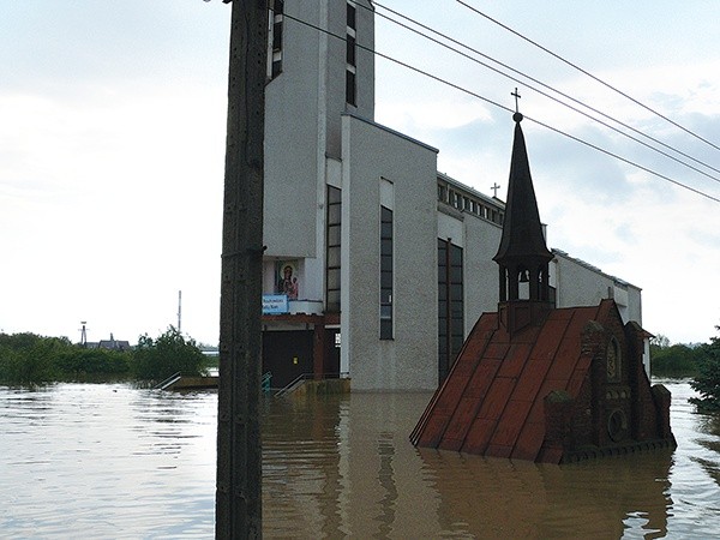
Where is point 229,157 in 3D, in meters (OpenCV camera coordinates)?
(-1.04, -0.89, 6.05)

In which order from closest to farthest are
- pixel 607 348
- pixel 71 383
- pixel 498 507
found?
pixel 498 507, pixel 607 348, pixel 71 383

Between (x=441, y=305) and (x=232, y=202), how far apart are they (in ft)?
148

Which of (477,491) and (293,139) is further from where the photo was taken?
(293,139)

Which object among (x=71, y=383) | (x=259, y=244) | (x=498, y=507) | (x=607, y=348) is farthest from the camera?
(x=71, y=383)

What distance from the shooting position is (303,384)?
41.7 m

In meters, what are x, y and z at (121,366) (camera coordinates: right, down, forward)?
(-23.85, 9.67, 76.12)

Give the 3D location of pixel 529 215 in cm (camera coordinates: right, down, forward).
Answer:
(435, -140, 1950)

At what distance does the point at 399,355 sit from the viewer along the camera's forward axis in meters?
46.7

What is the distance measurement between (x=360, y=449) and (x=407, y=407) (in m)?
15.5

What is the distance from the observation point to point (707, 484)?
45.3 ft

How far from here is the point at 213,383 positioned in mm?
51156

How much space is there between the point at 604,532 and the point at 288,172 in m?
39.2

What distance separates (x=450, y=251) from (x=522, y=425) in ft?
113

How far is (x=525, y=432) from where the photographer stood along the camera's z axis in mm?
16391

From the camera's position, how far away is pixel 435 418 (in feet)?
60.4

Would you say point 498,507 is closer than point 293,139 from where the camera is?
Yes

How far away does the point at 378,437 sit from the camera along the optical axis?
21109 mm

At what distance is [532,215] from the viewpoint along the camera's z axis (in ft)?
64.1

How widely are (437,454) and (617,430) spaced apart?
14.2 ft

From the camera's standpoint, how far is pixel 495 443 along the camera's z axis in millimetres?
16641

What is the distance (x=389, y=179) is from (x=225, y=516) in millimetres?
42223

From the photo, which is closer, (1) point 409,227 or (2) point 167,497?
(2) point 167,497
